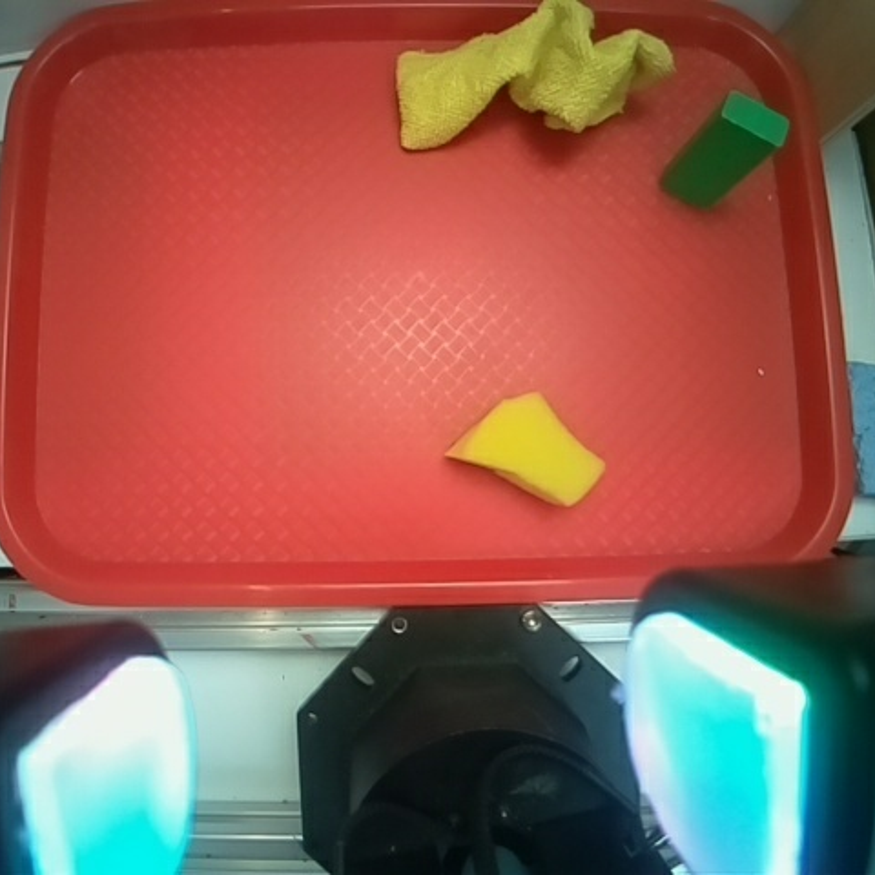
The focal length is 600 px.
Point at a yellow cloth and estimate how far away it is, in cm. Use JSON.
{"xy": [527, 75], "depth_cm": 26.9}
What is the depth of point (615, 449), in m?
0.29
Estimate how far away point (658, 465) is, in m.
0.29
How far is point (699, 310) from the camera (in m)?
0.30
